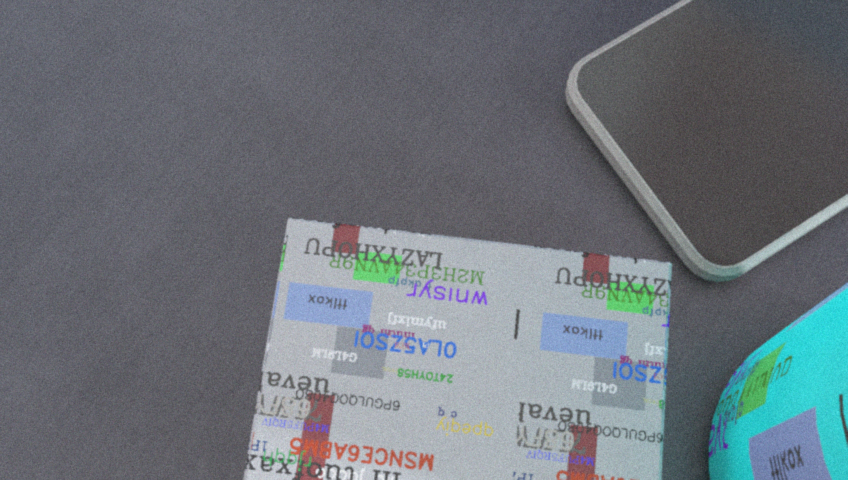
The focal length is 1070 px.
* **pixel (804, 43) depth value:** 0.28 m
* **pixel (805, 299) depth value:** 0.27 m
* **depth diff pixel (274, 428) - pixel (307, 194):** -0.05 m
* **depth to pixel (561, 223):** 0.27 m
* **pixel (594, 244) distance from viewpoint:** 0.27 m
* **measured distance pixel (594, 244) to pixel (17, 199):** 0.15 m
